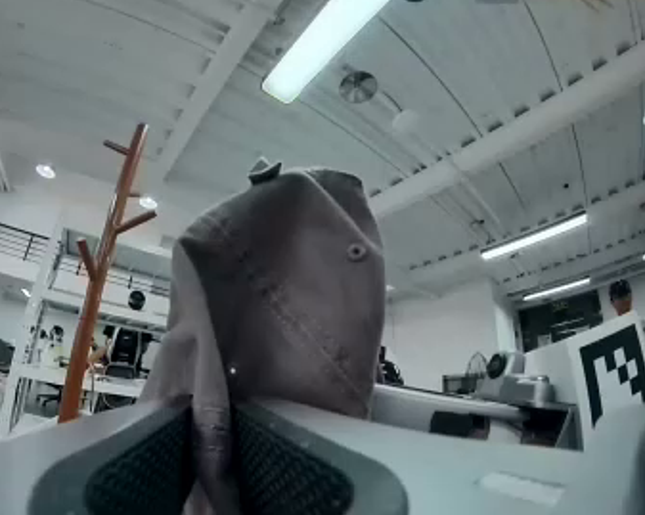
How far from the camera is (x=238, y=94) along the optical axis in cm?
175.4

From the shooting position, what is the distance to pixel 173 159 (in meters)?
1.964

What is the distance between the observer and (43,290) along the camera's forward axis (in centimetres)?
96.7

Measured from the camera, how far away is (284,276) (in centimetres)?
12.5

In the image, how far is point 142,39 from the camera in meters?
1.218

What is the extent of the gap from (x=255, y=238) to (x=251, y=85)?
1.982 meters

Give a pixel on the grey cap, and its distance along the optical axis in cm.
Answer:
[286,282], 12.5 cm

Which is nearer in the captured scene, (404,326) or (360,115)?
(360,115)

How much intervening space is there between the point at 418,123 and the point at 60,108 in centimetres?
257.7

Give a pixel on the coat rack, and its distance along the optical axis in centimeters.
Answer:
[98,270], 41.6 centimeters

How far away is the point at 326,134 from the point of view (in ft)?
7.235

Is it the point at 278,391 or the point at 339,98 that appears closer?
the point at 278,391

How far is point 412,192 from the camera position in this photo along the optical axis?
9.065ft

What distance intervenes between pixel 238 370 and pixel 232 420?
2.1 cm

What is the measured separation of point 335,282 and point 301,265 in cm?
1.7

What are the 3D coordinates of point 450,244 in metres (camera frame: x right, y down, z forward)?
(1.744, -0.174, 4.107)

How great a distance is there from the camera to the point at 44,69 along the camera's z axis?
1.122 metres

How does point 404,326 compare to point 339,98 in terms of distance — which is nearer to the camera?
point 339,98

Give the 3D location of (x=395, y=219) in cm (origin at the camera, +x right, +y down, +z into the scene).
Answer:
(83.1, -42.7, 345.4)
